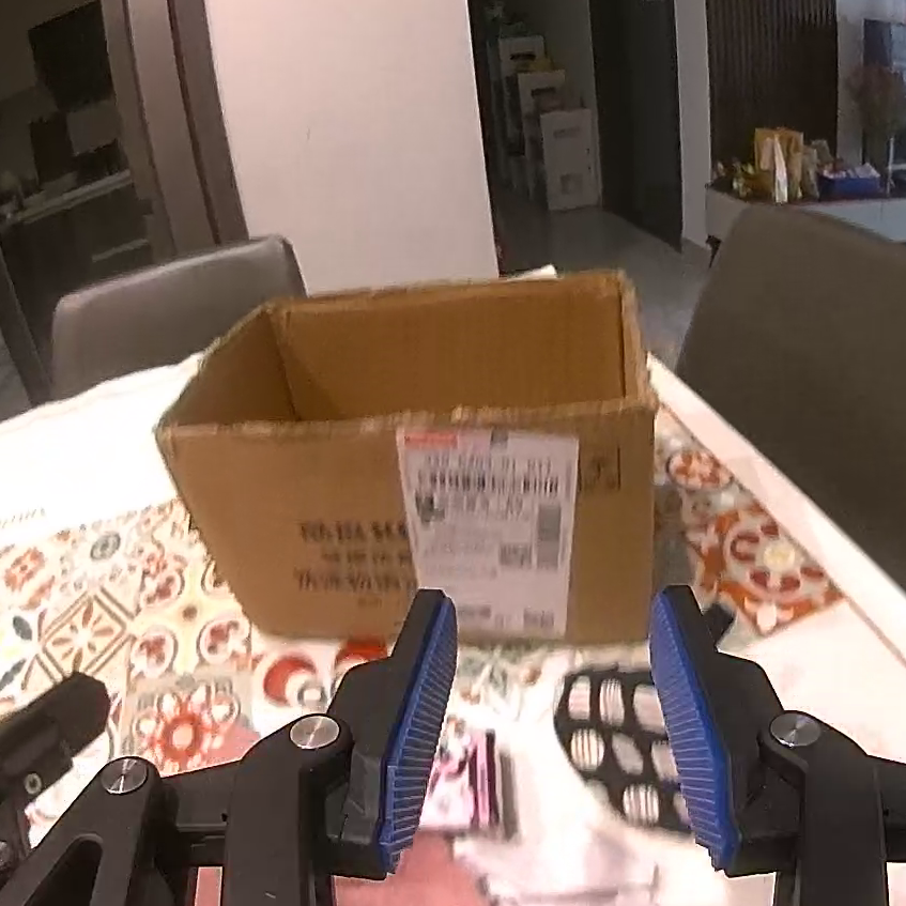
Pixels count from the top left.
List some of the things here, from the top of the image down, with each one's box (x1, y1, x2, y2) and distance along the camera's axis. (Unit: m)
cardboard box: [538, 109, 600, 211], 3.431 m
dark grey chair: [51, 235, 305, 397], 0.706 m
cardboard box: [156, 273, 656, 643], 0.262 m
black patterned fabric item: [554, 666, 690, 834], 0.248 m

